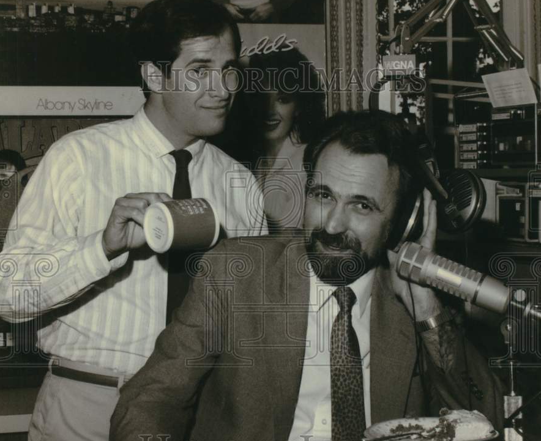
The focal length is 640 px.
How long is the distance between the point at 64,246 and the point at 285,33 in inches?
31.5

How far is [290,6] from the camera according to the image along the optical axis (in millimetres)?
1713

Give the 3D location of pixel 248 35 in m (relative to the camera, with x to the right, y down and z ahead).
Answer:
(-0.06, -0.49, 1.69)

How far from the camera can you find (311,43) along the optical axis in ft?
5.66

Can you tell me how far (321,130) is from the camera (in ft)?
5.57

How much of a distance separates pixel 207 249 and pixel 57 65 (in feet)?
2.02

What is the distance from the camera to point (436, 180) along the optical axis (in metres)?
1.61

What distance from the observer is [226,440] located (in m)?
1.50

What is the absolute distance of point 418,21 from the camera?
1.78m

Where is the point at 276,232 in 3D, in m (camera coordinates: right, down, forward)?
(0.02, 0.03, 1.72)

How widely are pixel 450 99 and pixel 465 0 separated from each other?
28 cm

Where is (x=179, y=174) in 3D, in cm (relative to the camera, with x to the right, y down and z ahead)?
(-24, -12, 166)

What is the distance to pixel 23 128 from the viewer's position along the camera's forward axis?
162cm

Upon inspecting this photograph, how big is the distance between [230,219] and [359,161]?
0.38 m

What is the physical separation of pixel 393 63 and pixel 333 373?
0.86m

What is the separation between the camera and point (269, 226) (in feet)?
5.69

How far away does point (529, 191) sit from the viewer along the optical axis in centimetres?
175

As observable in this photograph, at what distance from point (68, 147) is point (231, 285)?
543 mm
